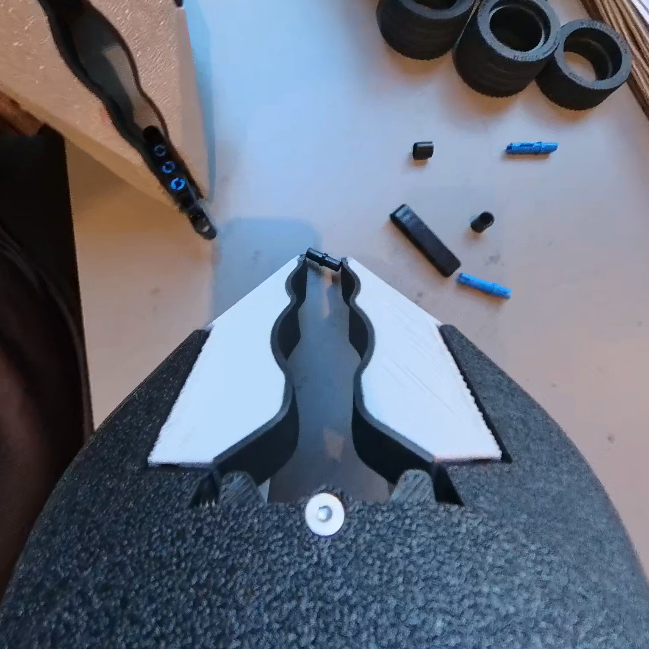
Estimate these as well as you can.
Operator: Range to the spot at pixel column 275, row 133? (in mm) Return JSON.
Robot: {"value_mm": 159}
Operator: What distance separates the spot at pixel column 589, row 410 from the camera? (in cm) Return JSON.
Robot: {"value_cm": 15.5}
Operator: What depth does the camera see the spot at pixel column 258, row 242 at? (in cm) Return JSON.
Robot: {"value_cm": 15.4}
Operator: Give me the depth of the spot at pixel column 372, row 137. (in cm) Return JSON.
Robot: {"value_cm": 16.2}
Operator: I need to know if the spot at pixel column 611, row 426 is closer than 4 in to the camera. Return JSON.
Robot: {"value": false}
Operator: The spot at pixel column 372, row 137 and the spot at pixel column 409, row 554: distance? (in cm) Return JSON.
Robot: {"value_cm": 16.9}
